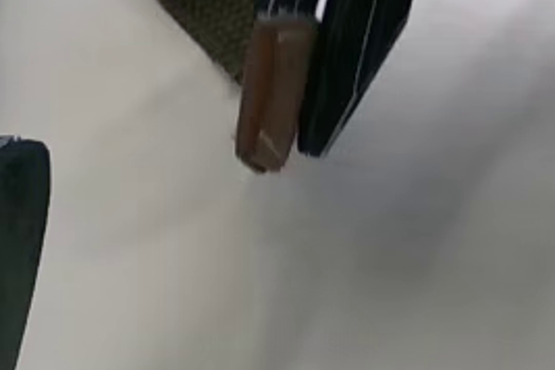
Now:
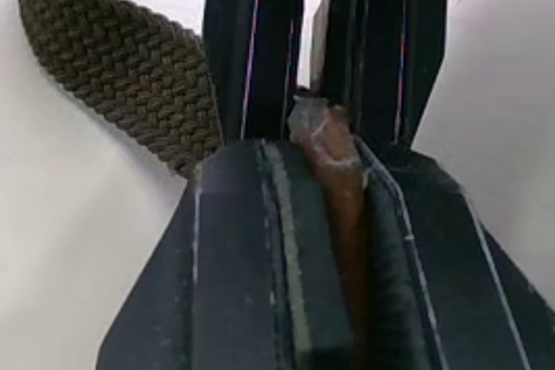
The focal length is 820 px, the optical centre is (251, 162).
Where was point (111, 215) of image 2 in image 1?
[197, 179]
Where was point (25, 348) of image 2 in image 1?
[113, 270]
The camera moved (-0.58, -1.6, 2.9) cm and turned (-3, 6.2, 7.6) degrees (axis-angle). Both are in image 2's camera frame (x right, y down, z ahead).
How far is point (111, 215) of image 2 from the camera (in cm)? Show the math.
In image 1: (197, 179)
Lens distortion: small
With the camera's turn undone = (197, 179) rotated by (3, -6.2, -7.6) degrees = (107, 149)
Disparity in y = 149 - 215 = -66 px
Pixels from centre = 149 - 162 = -13 px
Depth = (focal length * move down - pixels from centre * move ahead) / disparity = (820 * (-1.6) - (-13) * 2.9) / (-66) = (-1312 - (-37.7)) / (-66) = -1274.3 / (-66) = 19.3 cm
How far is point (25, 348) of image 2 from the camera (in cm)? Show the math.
In image 1: (113, 270)
Lens distortion: small
With the camera's turn undone = (113, 270) rotated by (3, -6.2, -7.6) degrees = (34, 252)
Disparity in y = 252 - 348 = -96 px
Pixels from centre = 252 - 162 = 90 px
Depth = (focal length * move down - pixels from centre * move ahead) / disparity = (820 * (-1.6) - 90 * 2.9) / (-96) = (-1312 - 261) / (-96) = -1573 / (-96) = 16.4 cm
